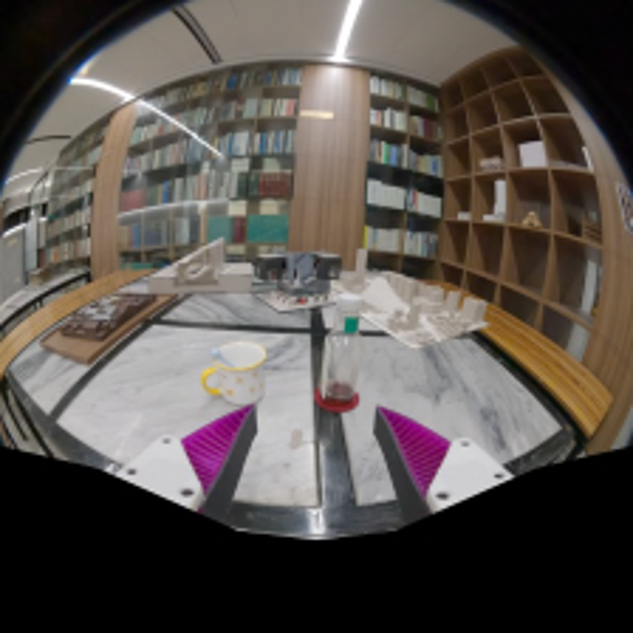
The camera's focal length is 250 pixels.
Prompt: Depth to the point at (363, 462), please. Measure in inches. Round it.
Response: 13 in

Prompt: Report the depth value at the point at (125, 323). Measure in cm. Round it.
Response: 66 cm

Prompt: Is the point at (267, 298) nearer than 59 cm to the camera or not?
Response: no

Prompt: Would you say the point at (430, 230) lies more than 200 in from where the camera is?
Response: no

